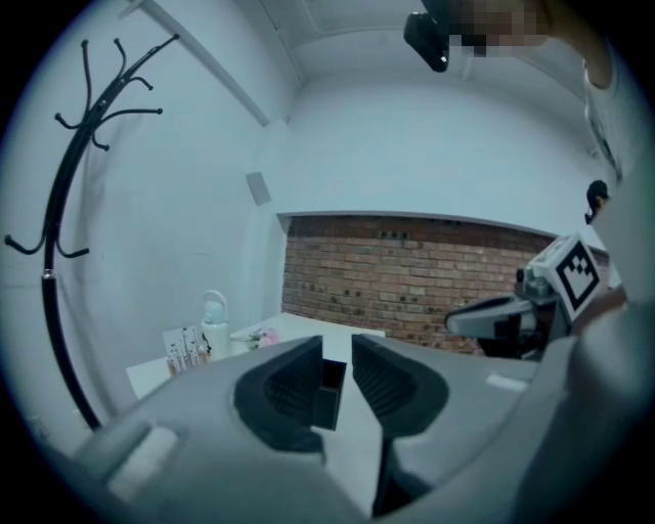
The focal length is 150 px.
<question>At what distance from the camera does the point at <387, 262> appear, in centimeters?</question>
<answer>93.4 cm</answer>
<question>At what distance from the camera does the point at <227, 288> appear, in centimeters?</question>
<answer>81.0 cm</answer>
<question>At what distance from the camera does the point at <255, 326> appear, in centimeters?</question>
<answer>61.0 cm</answer>
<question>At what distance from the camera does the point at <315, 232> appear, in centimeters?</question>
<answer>107.6 cm</answer>
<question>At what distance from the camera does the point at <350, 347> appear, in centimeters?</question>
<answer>55.1 cm</answer>
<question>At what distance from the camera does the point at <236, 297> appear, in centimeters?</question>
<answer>87.5 cm</answer>
